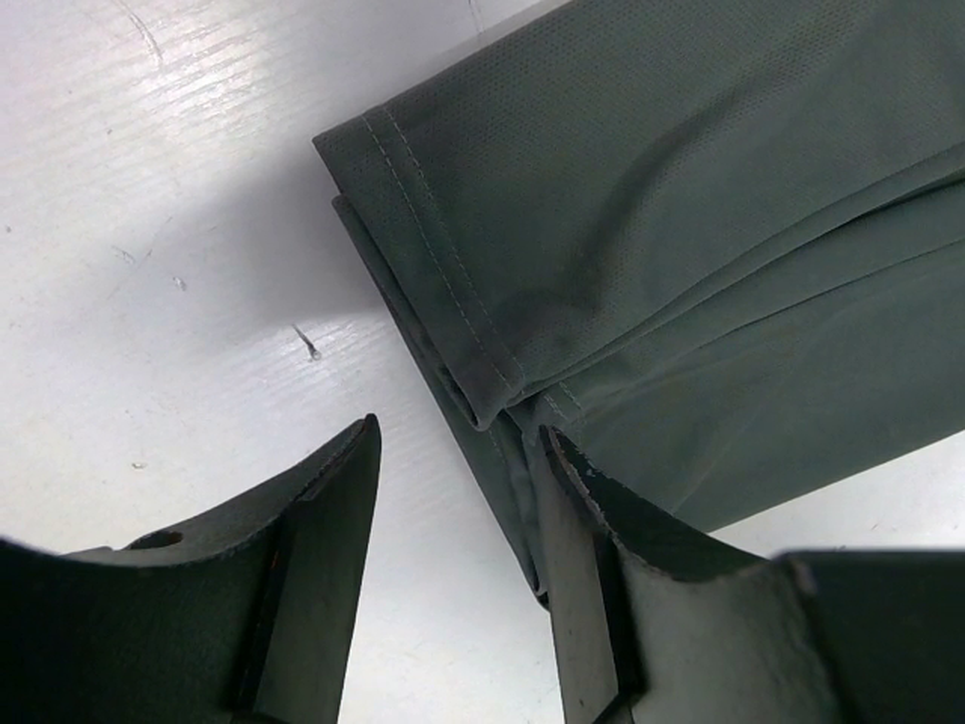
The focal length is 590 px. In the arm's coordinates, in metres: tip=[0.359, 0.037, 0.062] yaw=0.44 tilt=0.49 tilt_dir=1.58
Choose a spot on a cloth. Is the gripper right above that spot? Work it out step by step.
Cloth: at (658, 230)
Spot straight below the gripper: (433, 363)
Error right in the picture ≈ 0.071 m
Error up in the picture ≈ 0.041 m
Picture right, in the arm's axes = (cos(yaw), sin(yaw)) = (cos(0.44), sin(0.44)) = (0.905, 0.426)
Picture up, in the arm's axes = (-sin(yaw), cos(yaw)) = (-0.426, 0.905)
Move = error right × picture right + error up × picture up = 0.071 × (0.905, 0.426) + 0.041 × (-0.426, 0.905) = (0.047, 0.067) m
Target = tip + move = (0.359, 0.037) + (0.047, 0.067) = (0.406, 0.104) m
Length of the move = √(0.047² + 0.067²) = 0.082 m
Lined up (within 0.02 m)? 0.082 ≥ 0.02, so no
